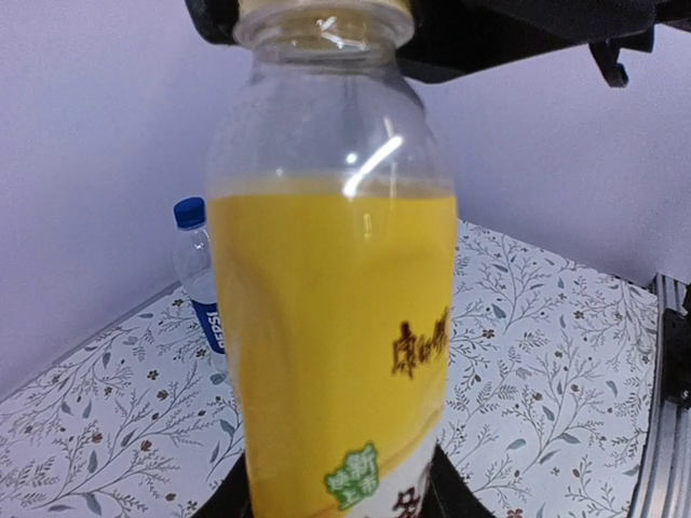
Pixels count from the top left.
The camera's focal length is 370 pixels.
Would you need to add to the cap at pixel (x=190, y=210)'s x-coordinate to reach the centre's x? Yes.
After mirroring the image horizontally, which of the two has the smaller x coordinate, the bottle at pixel (x=332, y=202) or the cap at pixel (x=190, y=210)? The bottle.
Would it be correct to say the bottle at pixel (x=332, y=202) sits farther from the lens than the cap at pixel (x=190, y=210)? No.
